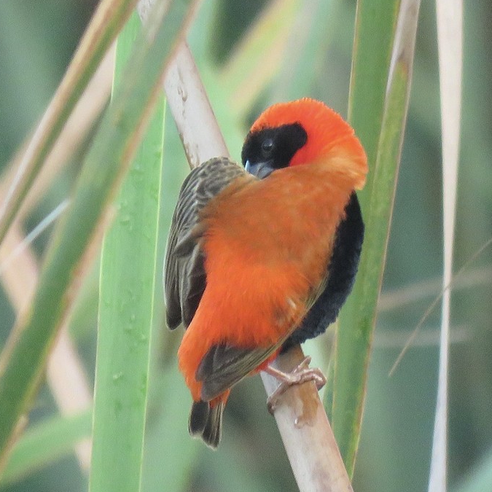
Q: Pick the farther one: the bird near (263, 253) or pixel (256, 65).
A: pixel (256, 65)
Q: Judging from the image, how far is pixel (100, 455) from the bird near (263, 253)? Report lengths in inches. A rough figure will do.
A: 3
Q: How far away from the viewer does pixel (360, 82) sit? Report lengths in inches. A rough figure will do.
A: 14
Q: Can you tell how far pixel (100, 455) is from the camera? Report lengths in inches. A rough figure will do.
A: 13
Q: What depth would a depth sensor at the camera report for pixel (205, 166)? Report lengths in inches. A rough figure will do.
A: 16
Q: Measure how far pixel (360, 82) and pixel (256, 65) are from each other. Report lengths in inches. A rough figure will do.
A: 8
